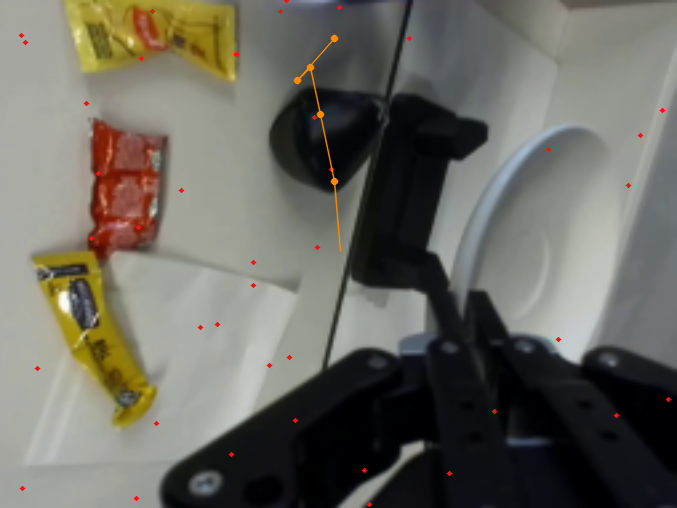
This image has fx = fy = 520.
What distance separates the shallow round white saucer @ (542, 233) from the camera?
approx. 217 mm
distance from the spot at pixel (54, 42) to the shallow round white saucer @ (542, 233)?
approx. 223 mm
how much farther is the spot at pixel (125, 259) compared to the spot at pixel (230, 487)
approx. 178 mm
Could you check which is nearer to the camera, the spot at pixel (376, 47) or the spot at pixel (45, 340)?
the spot at pixel (45, 340)
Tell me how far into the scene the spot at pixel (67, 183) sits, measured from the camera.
approx. 245 mm
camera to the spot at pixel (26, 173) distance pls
approx. 234 mm
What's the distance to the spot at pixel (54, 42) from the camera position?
approx. 228 mm
